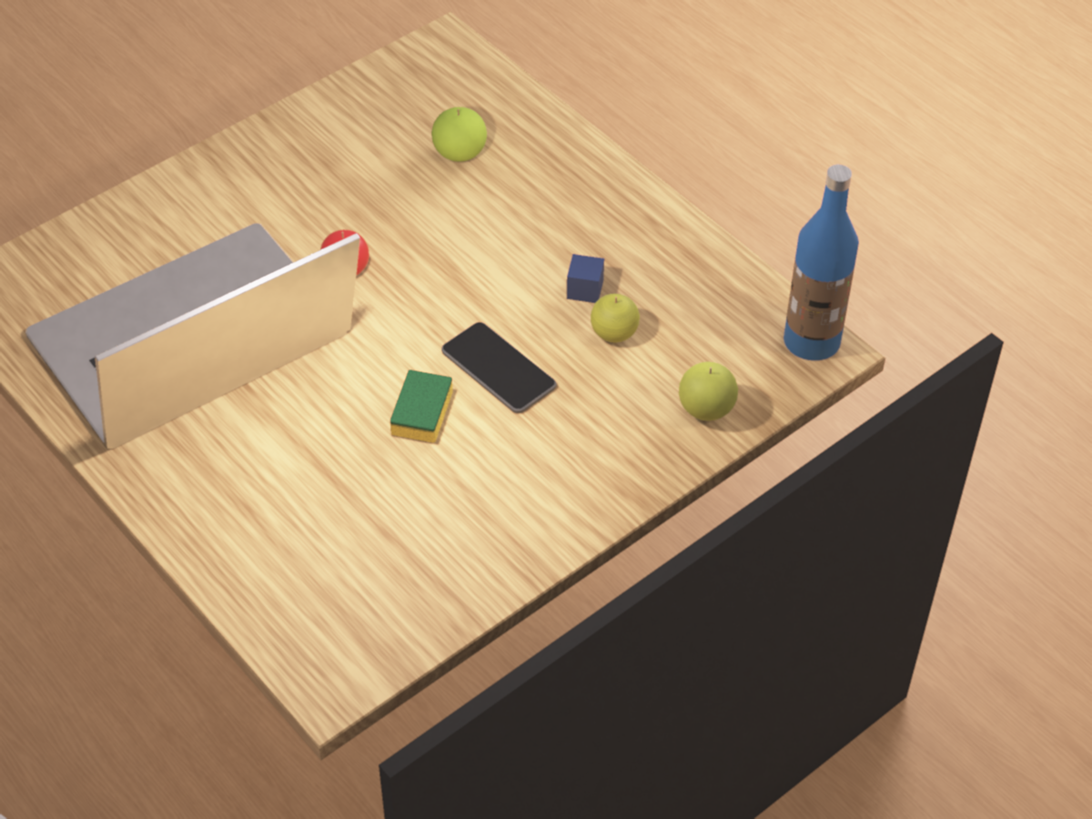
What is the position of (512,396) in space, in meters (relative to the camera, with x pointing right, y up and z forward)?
(-0.043, 0.017, 2.589)

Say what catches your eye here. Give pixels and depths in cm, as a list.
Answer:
- laptop (199, 338): 243.7 cm
- bottle (823, 274): 251.8 cm

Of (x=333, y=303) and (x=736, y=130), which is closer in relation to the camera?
(x=333, y=303)

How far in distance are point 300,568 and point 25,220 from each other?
61.25 inches

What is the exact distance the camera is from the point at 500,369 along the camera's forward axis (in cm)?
261.7

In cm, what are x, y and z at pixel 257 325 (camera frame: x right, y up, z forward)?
(-35.7, 10.4, 249.9)

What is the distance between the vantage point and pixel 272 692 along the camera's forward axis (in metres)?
2.311

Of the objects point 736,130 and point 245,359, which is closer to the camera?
point 245,359

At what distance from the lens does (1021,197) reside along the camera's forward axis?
3.781 m

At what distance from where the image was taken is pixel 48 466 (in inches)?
131.95

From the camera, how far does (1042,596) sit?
3.200m

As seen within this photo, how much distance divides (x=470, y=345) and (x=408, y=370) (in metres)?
0.102

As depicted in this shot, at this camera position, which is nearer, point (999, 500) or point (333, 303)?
point (333, 303)

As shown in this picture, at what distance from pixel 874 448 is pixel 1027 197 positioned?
5.087 ft

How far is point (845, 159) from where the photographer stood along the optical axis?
12.611ft

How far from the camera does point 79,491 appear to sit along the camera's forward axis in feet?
10.886

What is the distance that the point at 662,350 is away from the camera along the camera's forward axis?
265.2cm

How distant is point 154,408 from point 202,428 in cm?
7.4
